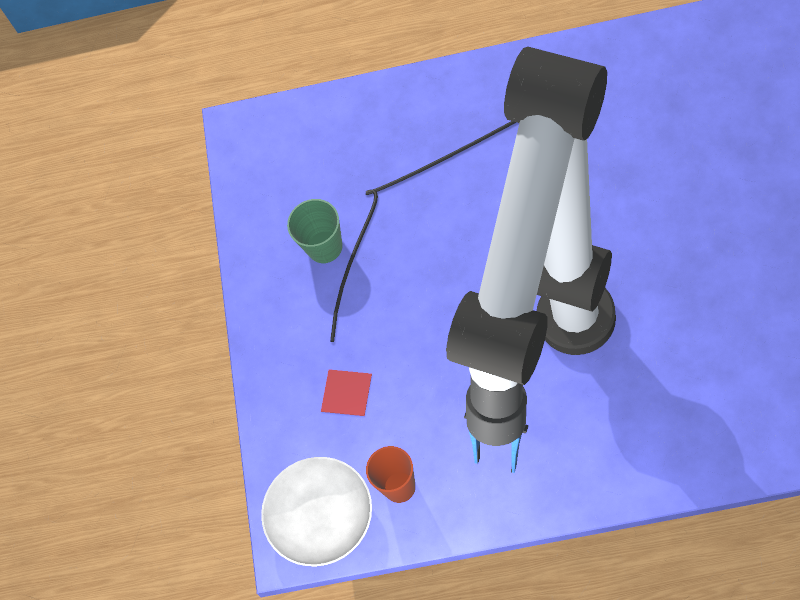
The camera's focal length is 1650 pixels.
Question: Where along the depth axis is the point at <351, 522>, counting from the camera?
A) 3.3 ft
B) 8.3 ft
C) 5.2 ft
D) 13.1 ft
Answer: B)

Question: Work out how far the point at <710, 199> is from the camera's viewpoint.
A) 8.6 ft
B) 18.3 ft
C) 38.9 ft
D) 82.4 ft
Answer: A)

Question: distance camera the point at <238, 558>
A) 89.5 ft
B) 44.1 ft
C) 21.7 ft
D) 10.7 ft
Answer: D)

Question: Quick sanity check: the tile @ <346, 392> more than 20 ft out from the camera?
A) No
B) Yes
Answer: A)

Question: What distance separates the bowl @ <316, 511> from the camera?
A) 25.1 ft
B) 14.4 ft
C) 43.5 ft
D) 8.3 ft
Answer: D)

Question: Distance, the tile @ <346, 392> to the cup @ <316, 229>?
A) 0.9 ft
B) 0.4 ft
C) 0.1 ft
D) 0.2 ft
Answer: A)

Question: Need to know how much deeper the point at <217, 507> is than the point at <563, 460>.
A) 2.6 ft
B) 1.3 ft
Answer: A)

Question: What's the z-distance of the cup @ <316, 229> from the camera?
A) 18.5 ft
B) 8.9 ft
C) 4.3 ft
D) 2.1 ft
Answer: B)

